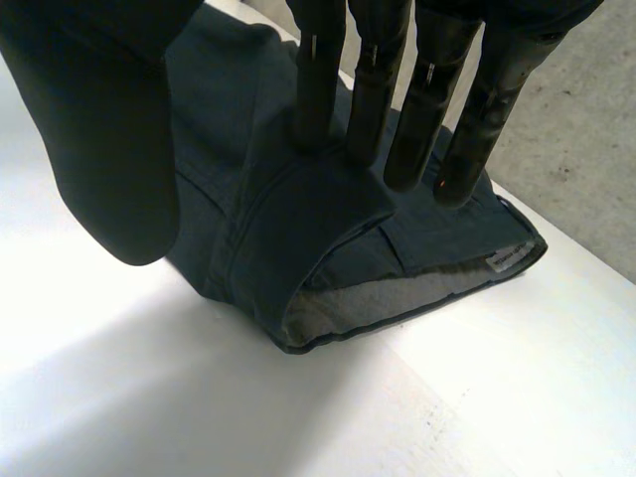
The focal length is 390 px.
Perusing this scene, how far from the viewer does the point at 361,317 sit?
8.82 inches

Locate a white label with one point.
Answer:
(510,257)

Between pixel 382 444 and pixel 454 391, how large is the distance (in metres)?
0.07

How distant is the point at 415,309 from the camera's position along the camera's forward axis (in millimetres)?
255

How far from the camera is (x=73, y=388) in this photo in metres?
0.14

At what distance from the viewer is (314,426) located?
0.17 metres

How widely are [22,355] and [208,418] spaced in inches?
2.78

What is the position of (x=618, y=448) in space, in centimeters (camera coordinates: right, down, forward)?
(18.9, 13.3, 24.2)

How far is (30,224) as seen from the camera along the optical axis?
0.590 ft

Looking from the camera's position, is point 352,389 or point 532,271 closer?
point 352,389

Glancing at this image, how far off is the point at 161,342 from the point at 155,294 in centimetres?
2.5

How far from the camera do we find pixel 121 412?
14.0 cm

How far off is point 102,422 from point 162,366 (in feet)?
0.09

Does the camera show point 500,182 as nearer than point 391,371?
No

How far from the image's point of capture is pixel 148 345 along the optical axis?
6.33 inches

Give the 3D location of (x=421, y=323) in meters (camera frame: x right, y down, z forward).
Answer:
(0.068, 0.056, 0.249)

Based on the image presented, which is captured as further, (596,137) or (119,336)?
(596,137)

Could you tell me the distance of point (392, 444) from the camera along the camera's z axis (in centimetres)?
17.3
